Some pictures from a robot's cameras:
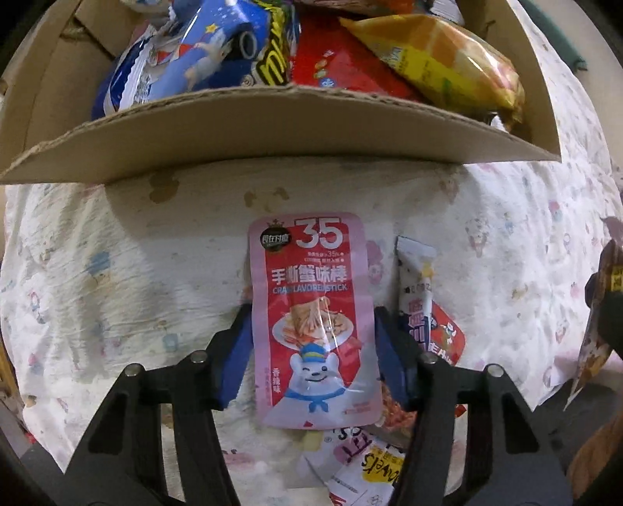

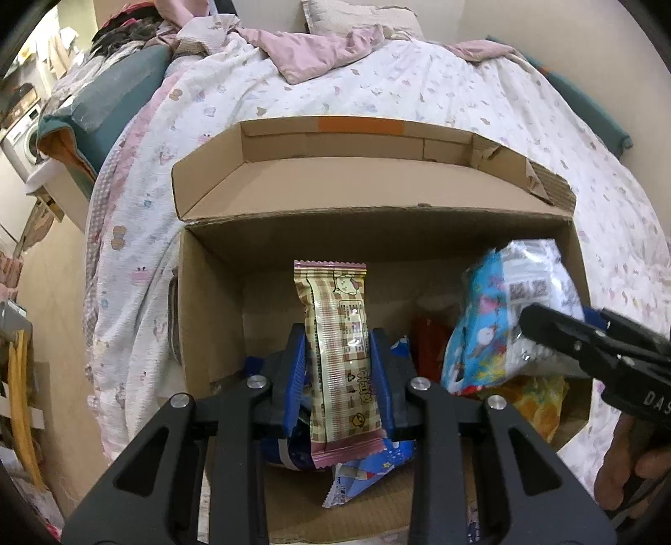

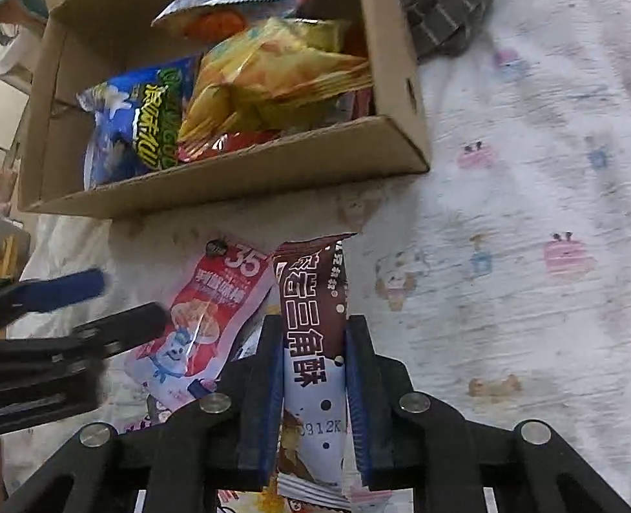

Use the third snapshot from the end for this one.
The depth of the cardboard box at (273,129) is 2.8in.
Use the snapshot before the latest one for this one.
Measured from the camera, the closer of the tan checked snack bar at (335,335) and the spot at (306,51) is the tan checked snack bar at (335,335).
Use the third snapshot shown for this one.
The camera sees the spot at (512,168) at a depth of 7.0in.
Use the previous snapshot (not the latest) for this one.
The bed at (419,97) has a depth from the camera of 17.1in.
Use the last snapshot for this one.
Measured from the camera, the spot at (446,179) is 7.6in away.
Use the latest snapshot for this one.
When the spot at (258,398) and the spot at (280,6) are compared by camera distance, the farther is the spot at (280,6).
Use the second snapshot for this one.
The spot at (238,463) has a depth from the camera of 1.7in.
